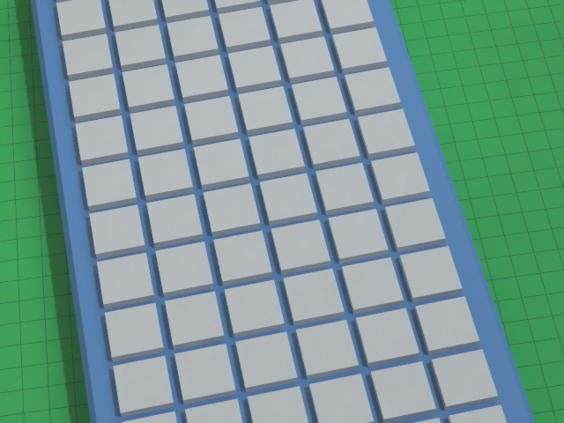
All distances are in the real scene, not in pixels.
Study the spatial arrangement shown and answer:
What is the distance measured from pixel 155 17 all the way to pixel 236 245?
4.06 inches

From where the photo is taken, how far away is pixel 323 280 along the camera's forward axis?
421 mm

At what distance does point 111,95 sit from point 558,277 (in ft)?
0.540

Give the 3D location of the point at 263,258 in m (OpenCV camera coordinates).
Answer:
(-0.006, 0.015, 0.426)

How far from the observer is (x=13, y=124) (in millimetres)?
480

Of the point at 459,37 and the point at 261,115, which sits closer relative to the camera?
the point at 261,115

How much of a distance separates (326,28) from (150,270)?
0.117 metres

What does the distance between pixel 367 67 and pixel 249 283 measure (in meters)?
0.096

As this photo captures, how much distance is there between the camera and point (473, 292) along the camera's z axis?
1.380 ft

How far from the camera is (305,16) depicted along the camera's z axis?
482 mm

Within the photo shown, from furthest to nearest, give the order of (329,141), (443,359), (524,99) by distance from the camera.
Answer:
(524,99) → (329,141) → (443,359)

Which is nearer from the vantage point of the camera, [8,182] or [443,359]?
[443,359]

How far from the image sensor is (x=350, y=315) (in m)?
0.417

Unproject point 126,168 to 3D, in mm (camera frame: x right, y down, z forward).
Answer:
(-52, -14, 447)

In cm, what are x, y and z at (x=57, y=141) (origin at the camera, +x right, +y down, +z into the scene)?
(-7.7, -2.4, 45.8)

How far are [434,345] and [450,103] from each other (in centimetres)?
10.9

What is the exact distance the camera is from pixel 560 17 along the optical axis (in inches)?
19.74

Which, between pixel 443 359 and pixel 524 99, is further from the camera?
pixel 524 99

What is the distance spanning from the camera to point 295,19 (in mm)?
481

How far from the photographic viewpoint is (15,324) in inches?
17.10

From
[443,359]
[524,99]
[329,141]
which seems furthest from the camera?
[524,99]

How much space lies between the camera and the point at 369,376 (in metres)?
0.405

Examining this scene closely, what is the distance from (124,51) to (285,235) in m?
0.097
